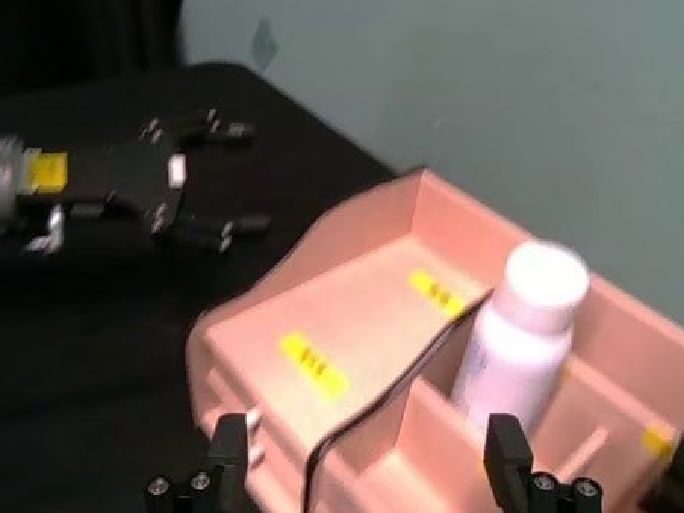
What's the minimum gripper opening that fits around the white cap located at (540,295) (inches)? 1.2 inches
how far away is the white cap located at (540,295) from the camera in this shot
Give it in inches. 9.5 inches
